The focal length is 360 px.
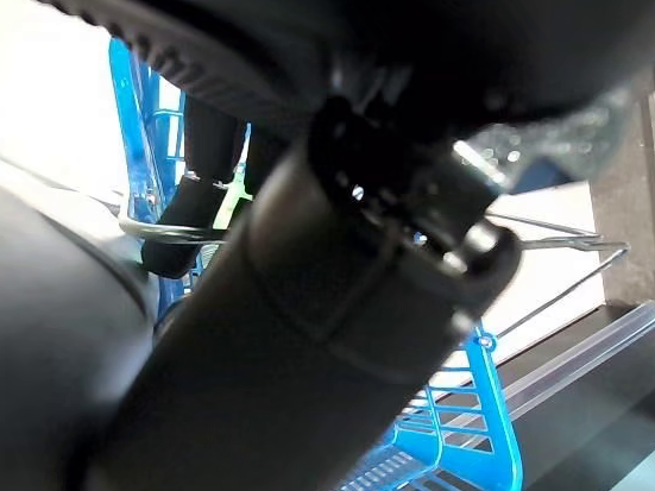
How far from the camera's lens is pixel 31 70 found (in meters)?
0.440

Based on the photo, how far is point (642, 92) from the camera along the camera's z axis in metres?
0.658

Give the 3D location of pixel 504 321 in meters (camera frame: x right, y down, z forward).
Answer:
(0.369, 0.159, 0.715)

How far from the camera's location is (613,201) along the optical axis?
76.3cm

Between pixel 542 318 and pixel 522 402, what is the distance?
0.257 meters

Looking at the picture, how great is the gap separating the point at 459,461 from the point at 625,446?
65.8 cm

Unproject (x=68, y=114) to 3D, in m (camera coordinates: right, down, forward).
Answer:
(-0.308, -0.155, 0.453)

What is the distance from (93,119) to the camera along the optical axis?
18.19 inches

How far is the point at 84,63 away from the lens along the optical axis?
45.8 cm

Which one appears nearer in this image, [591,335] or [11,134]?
[11,134]

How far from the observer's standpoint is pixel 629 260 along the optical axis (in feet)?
2.521

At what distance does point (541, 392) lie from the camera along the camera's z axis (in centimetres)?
58.6

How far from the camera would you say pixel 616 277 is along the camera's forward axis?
806mm

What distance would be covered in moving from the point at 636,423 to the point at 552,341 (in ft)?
0.749

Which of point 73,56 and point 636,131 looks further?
point 636,131

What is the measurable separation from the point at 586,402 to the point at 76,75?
93.3cm
